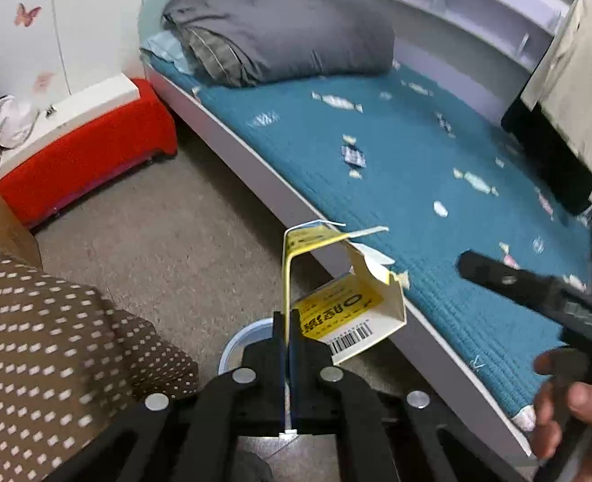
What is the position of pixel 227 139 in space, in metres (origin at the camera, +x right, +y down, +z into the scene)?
(-0.184, -0.279, 0.713)

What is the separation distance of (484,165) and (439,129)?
0.208 metres

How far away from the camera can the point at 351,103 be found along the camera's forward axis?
32.74 inches

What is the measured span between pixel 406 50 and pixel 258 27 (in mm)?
992

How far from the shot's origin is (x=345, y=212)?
0.547m

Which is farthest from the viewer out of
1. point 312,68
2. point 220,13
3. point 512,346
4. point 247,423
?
point 312,68

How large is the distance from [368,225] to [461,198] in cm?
32.9

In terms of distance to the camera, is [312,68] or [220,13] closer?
[220,13]

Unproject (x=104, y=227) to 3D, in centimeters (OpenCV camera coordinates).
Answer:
(-75.2, -5.9, 90.7)

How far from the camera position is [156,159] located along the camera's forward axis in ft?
3.763

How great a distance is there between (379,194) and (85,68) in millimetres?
1304

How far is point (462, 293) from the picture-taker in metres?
0.473

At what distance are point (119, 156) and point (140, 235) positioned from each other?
13.73 inches

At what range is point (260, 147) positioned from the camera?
639mm

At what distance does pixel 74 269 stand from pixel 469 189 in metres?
1.341

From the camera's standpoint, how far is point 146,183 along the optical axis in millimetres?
1061

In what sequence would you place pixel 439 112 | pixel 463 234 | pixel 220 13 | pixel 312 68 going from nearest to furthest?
pixel 463 234 < pixel 220 13 < pixel 312 68 < pixel 439 112

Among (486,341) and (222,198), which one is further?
(222,198)

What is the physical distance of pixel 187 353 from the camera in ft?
2.399

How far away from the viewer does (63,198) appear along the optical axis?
82.5 cm

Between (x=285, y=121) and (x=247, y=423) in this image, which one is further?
(x=285, y=121)

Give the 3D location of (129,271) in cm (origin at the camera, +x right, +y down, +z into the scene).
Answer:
(-57.2, 10.3, 83.5)

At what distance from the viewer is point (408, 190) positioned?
0.615 m
